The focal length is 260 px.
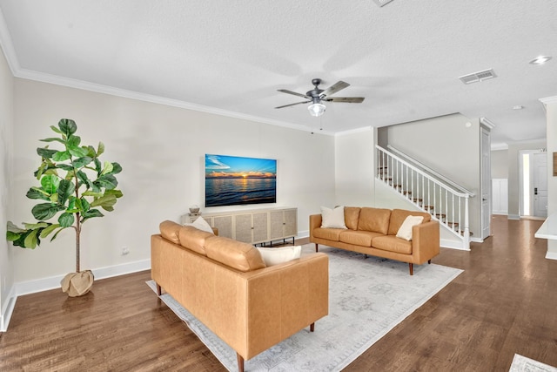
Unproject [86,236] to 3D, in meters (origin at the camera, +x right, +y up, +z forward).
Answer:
(-2.65, -0.70, 3.66)

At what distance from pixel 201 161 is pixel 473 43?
4087mm

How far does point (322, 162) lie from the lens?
7074mm

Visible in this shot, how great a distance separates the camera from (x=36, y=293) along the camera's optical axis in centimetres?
325

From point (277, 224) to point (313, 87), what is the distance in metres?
2.74

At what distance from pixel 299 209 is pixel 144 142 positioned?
3703mm

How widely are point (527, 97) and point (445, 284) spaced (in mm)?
3471

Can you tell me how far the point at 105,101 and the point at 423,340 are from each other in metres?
4.76

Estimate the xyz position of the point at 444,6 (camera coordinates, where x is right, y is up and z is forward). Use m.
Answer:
(1.33, 1.44, 2.13)

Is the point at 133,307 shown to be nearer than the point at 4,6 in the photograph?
No

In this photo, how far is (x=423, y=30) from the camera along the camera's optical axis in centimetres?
245

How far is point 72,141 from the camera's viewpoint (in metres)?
2.94

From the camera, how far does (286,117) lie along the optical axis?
5688 millimetres

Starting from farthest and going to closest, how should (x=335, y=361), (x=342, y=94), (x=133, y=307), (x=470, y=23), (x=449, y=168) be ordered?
(x=449, y=168), (x=342, y=94), (x=133, y=307), (x=470, y=23), (x=335, y=361)

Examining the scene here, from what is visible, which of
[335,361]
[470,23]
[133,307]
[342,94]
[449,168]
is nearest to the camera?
[335,361]

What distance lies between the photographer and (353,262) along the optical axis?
14.2ft

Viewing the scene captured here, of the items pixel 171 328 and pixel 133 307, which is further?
pixel 133 307

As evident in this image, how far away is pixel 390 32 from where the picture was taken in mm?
2479

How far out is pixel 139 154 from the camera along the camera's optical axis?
4090 mm

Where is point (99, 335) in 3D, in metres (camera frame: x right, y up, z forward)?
(-1.57, -1.32, 2.33)

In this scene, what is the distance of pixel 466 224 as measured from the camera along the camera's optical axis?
5.18 m

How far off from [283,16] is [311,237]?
374 centimetres

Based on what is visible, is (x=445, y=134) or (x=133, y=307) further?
(x=445, y=134)
